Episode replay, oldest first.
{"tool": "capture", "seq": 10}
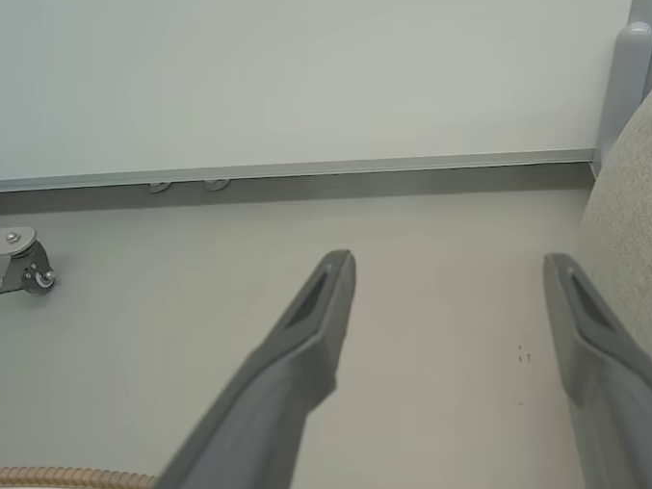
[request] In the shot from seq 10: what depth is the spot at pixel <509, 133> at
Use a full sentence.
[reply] The distance between the camera and the spot at pixel <509, 133> comes out to 53.9 centimeters.
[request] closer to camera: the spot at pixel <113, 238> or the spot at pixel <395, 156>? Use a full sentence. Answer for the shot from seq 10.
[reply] Between the spot at pixel <113, 238> and the spot at pixel <395, 156>, the lens is nearest to the spot at pixel <395, 156>.
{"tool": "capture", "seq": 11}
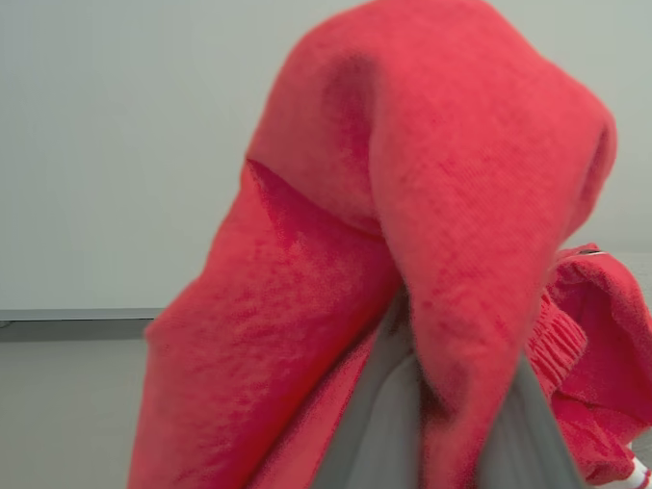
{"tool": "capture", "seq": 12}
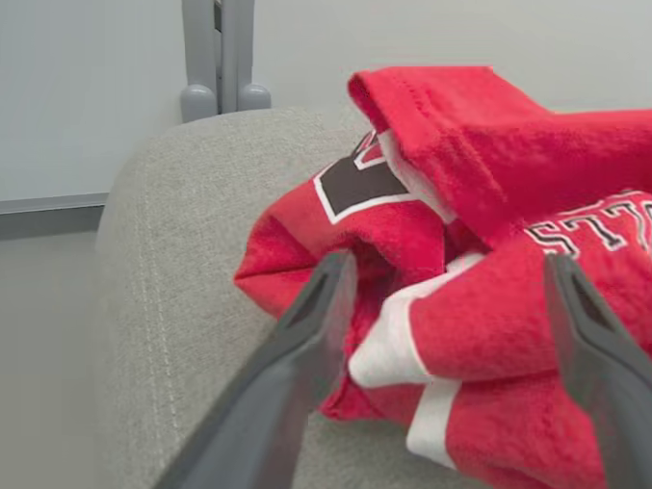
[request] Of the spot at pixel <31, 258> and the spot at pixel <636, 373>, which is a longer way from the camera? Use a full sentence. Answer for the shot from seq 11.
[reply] Given the spot at pixel <31, 258> and the spot at pixel <636, 373>, the farther one from the lens is the spot at pixel <31, 258>.
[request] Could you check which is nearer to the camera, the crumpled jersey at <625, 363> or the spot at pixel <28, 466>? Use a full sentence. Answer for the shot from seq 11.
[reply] Measured from the camera, the closer of the crumpled jersey at <625, 363> and the spot at pixel <28, 466> is the crumpled jersey at <625, 363>.
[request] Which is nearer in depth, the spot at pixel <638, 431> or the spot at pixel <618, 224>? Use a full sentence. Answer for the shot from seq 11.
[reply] Of the spot at pixel <638, 431> and the spot at pixel <618, 224>, the lower depth value goes to the spot at pixel <638, 431>.
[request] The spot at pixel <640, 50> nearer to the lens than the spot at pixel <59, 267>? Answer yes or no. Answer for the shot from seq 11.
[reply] yes
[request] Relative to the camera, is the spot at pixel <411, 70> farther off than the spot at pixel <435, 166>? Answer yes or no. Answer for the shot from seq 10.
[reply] no
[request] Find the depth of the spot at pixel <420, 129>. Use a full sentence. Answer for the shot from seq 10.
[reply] The z-distance from the camera to the spot at pixel <420, 129> is 56.0 centimeters.
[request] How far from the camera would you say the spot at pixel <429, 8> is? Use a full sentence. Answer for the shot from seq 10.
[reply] The camera sees the spot at pixel <429, 8> at a depth of 45.7 centimeters.
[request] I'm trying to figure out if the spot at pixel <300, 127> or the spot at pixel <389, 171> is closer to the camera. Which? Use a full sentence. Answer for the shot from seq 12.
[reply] In the depth comparison of the spot at pixel <300, 127> and the spot at pixel <389, 171>, the closer one is the spot at pixel <389, 171>.
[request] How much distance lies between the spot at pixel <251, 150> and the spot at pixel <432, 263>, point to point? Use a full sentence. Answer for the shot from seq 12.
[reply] A straight line from the spot at pixel <251, 150> to the spot at pixel <432, 263> would be 22.4 centimeters long.
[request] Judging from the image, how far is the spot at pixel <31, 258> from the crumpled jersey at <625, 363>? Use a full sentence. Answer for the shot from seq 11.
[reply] As the crow flies, the spot at pixel <31, 258> to the crumpled jersey at <625, 363> is 78.1 centimeters.
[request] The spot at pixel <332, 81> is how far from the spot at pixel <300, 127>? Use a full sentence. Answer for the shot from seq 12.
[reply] A string stretched from the spot at pixel <300, 127> to the spot at pixel <332, 81> would measure 33.5 centimeters.
